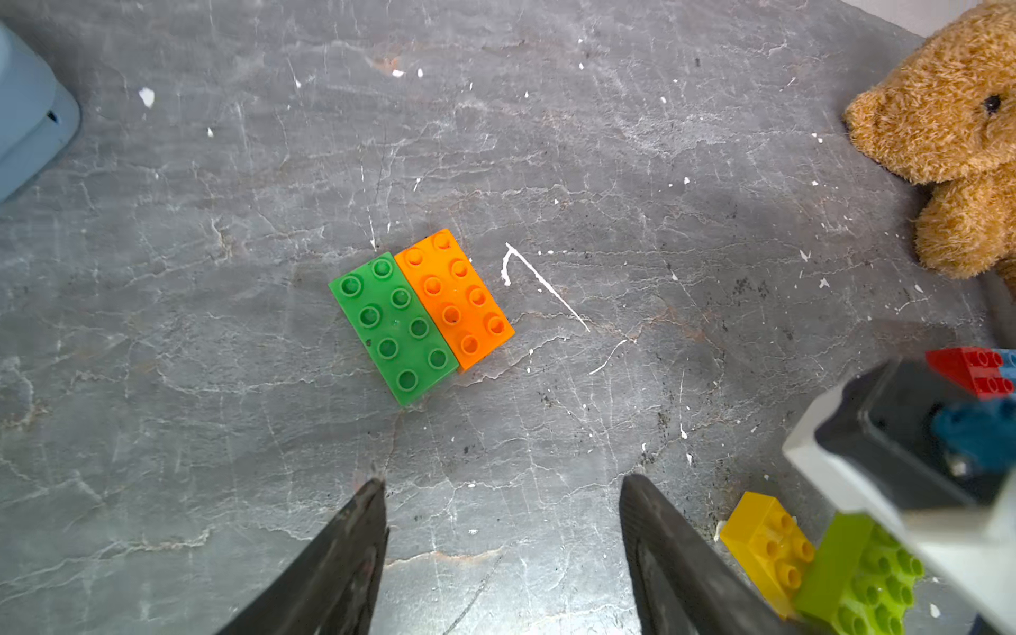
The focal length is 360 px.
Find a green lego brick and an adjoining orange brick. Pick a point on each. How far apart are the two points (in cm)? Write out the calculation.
Green lego brick: pixel (400, 336), depth ≈ 16.5 cm
Adjoining orange brick: pixel (446, 283), depth ≈ 17.7 cm
Gap across the image ≈ 3.0 cm
Depth gap = 17.7 - 16.5 = 1.2 cm
Straight-line distance = √(gap across the image² + depth gap²) = √(3.0² + 1.2²) = 3.2 cm
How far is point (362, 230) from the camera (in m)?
0.194
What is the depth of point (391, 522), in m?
0.161
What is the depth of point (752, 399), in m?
0.228
